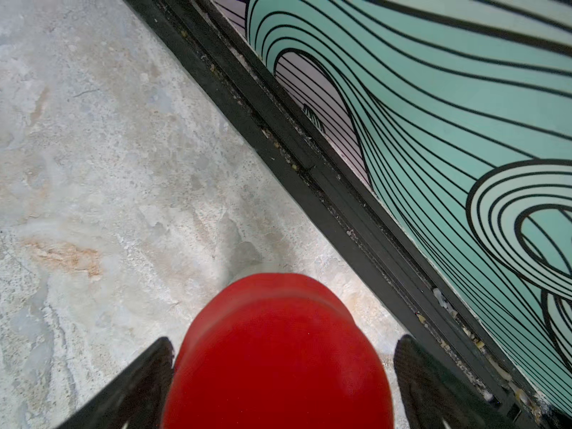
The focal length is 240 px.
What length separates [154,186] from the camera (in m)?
0.179

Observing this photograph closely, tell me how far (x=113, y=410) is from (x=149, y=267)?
120 millimetres

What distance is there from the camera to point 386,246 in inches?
9.14

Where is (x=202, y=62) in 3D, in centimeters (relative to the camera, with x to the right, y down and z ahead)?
(-7.1, -12.0, 20.0)

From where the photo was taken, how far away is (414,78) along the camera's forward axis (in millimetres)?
141

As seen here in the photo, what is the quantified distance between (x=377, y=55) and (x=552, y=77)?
80 millimetres

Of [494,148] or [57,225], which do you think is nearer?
[494,148]

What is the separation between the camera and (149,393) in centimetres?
7.9

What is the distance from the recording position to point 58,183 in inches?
6.62

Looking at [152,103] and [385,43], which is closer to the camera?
[385,43]

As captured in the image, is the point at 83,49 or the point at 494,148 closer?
the point at 494,148

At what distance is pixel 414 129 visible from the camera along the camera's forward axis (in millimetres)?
163

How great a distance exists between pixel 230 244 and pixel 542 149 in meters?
0.188

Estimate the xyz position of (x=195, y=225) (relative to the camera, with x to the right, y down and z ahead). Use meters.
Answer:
(-0.069, 0.008, 0.182)

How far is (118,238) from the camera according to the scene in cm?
17.2

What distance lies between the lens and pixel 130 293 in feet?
0.558

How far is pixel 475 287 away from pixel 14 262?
0.365 metres
